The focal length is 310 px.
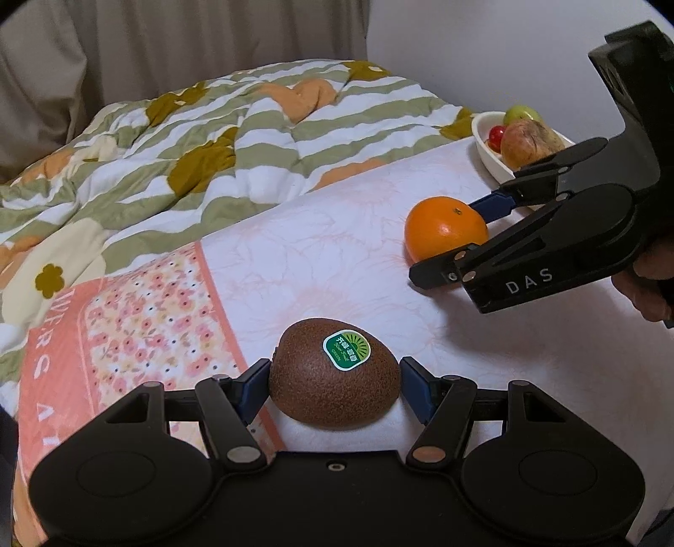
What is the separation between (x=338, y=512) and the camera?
46 millimetres

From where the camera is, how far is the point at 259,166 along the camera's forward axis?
1.618ft

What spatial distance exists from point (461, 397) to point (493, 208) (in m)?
0.156

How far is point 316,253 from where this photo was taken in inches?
8.73

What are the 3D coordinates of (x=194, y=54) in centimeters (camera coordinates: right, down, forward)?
(-54.8, -92.2, 85.9)

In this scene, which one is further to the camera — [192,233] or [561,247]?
[192,233]

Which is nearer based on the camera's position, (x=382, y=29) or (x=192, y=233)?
(x=192, y=233)

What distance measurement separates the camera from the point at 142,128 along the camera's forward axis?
690 millimetres

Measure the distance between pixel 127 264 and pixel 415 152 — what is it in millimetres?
544

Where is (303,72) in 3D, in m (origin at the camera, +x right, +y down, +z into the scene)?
(-0.110, -0.739, 0.862)

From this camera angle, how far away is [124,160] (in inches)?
21.99

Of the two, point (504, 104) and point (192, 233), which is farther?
point (504, 104)

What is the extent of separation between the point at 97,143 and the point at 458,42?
1148 millimetres

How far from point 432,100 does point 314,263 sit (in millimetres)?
788

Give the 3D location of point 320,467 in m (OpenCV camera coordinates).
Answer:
(-0.003, 0.037, 0.059)

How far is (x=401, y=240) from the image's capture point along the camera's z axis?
0.752ft

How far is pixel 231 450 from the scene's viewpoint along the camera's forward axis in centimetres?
6.3

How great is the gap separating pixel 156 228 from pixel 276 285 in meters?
0.406

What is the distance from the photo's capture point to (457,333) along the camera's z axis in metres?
0.190

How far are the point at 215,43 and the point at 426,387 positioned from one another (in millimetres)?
1349

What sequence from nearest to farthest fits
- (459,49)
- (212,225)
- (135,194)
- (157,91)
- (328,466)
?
(328,466) → (212,225) → (135,194) → (459,49) → (157,91)

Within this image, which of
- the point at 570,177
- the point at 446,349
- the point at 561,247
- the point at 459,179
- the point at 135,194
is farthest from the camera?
the point at 135,194

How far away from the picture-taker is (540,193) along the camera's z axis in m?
0.166
